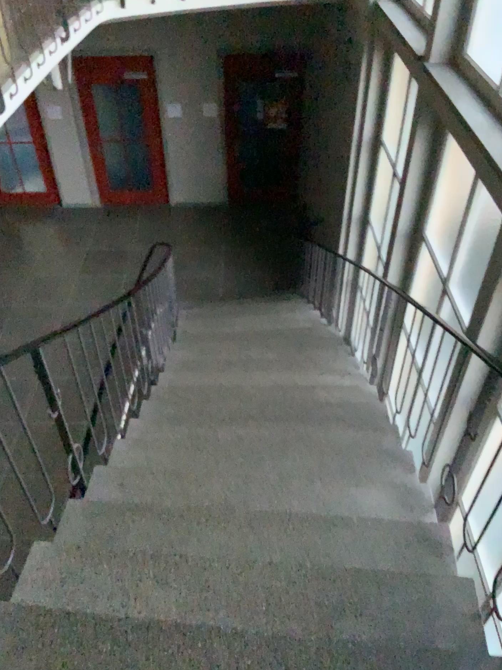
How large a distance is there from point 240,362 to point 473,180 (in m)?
2.26

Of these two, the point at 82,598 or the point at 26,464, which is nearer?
the point at 82,598

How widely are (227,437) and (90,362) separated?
35.7 inches

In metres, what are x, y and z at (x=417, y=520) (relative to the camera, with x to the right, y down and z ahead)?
(0.71, 0.79, 2.44)

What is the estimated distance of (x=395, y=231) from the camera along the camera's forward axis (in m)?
4.39

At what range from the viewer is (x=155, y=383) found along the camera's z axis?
13.4 ft

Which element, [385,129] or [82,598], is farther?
[385,129]

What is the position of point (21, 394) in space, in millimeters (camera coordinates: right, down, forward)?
(-839, 217, 2094)

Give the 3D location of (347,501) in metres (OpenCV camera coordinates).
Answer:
(0.44, 0.75, 2.59)

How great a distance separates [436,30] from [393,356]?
2.38 metres

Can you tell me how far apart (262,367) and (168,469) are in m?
1.81

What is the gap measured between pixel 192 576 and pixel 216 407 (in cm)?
170

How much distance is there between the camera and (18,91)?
3.60 metres

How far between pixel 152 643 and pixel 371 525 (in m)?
1.05

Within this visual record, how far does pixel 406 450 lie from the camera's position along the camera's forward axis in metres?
3.27

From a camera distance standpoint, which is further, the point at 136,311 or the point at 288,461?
the point at 136,311

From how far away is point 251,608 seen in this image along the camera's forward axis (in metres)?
1.91

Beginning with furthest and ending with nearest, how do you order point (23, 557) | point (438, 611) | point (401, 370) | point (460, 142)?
point (401, 370), point (460, 142), point (23, 557), point (438, 611)

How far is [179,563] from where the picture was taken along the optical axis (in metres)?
2.10

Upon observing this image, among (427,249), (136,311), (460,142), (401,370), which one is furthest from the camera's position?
(401,370)

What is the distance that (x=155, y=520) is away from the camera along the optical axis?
7.76 feet

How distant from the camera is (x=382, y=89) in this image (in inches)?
191

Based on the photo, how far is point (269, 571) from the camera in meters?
2.08
